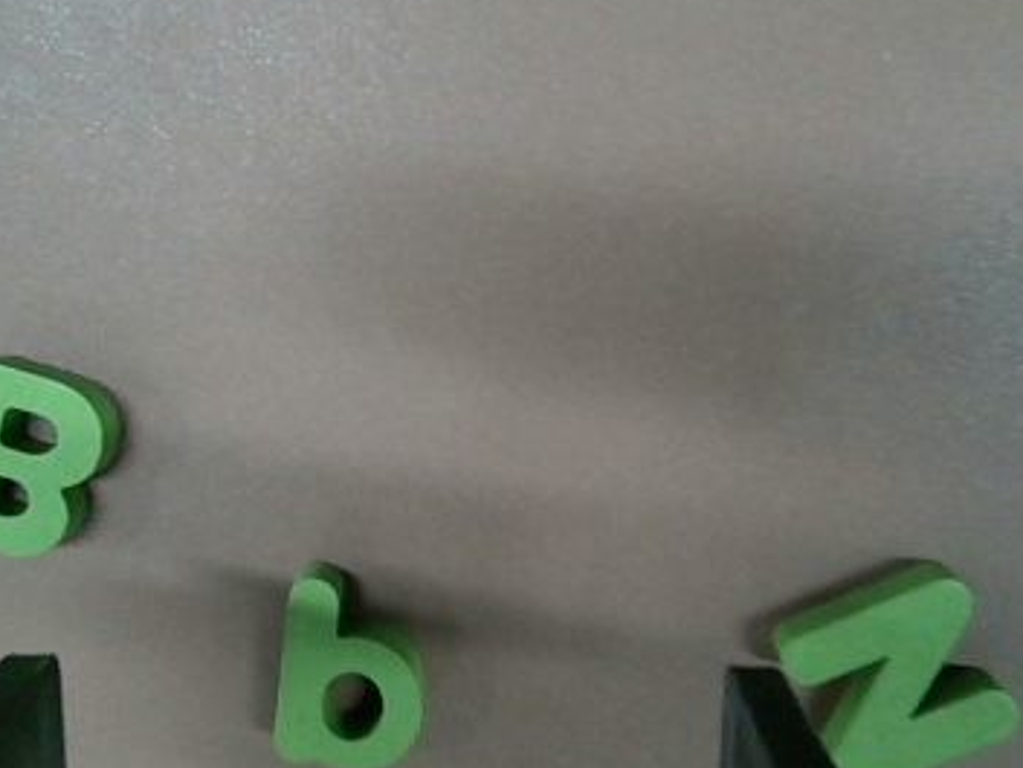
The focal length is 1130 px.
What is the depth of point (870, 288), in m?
0.182
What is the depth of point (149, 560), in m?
0.193
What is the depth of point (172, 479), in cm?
19.1
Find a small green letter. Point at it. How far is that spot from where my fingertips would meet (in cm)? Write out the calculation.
Where the fingertips would meet: at (393, 718), depth ~ 16.4 cm
Small green letter: at (13, 485), depth ~ 19.2 cm
Ahead = object depth - fingertip depth = 19.2 - 16.4 = 2.8 cm
Right of the fingertips ~ -6.7 cm
Down from the fingertips ~ -2.9 cm
Total distance = sqrt(ahead**2 + right**2 + down**2) = sqrt(2.8**2 + (-6.7)**2 + (-2.9)**2) = 7.8 cm
